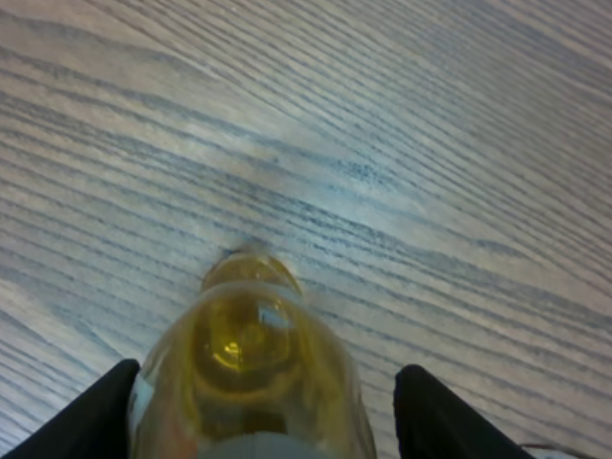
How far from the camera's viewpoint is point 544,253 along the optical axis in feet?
0.707

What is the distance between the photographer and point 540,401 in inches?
8.51

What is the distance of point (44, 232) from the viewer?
0.624 feet

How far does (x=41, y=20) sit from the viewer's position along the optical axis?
189 mm

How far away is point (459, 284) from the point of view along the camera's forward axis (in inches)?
8.31

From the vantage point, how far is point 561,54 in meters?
0.216

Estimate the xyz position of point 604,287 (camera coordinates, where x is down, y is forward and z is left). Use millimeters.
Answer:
(27, 219, -138)

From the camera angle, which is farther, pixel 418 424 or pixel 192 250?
pixel 192 250

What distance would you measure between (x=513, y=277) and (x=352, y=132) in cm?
9.8

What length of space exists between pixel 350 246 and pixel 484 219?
6.3 centimetres

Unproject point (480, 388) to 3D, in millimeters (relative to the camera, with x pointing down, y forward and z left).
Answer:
(72, 213, -79)

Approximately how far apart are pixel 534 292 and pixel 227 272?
13.9 cm

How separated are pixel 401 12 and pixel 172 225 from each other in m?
0.140

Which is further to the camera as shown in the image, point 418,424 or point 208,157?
point 208,157

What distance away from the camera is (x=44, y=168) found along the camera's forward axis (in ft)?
0.623

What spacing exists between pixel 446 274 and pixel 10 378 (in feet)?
0.637

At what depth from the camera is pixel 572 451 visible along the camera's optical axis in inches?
8.59

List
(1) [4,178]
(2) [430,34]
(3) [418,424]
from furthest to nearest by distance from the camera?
(2) [430,34]
(1) [4,178]
(3) [418,424]

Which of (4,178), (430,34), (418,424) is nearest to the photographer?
(418,424)

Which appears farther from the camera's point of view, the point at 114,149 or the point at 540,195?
the point at 540,195

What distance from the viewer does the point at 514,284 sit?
214 millimetres

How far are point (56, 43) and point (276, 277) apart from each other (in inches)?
5.45

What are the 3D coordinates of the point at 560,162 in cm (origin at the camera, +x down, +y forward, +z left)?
(-3.1, 21.6, -11.7)
